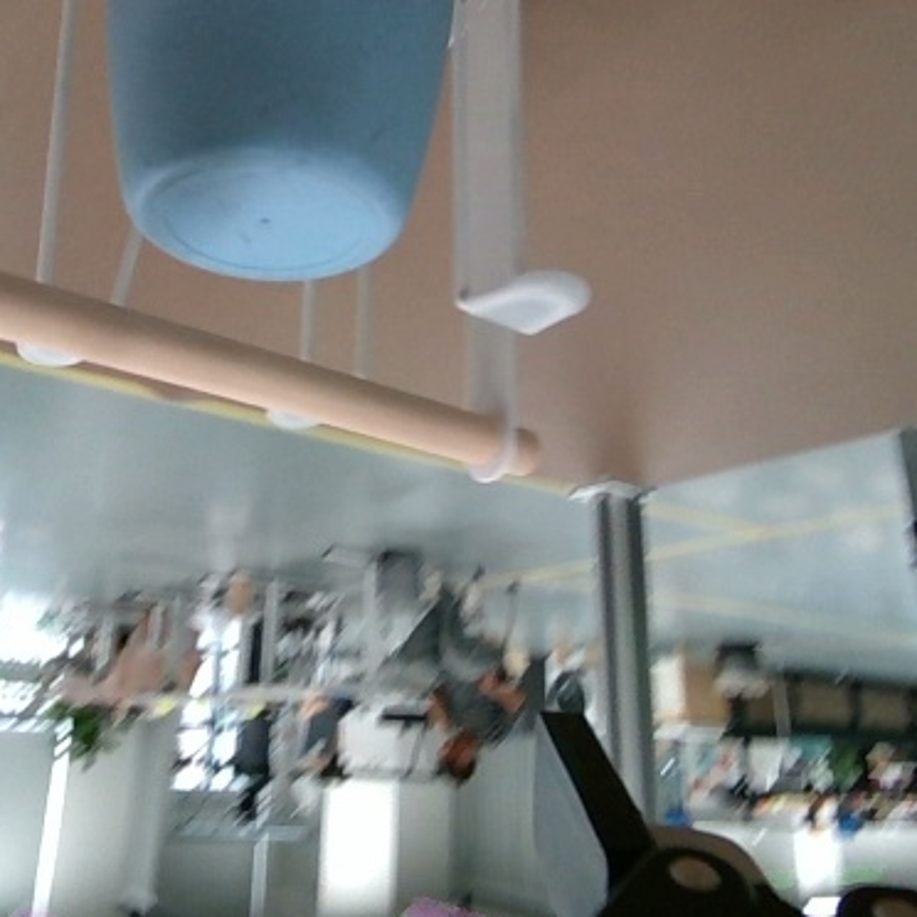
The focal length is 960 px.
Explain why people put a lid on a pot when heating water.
A lid keeps heat and steam in, so the water boils sooner.

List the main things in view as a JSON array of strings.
["light-blue cup", "wooden rod", "white supports", "tan tabletop", "metal post", "black gripper part", "person", "green plant", "floor with yellow lines"]

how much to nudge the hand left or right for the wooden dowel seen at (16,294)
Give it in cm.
5.2 cm to the left

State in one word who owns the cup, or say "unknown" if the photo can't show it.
Unknown

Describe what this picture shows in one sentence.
An upside-down view of a light-blue cup beside a wooden rod and white supports on a tan tabletop, with a blurry, busy indoor workspace in the background.

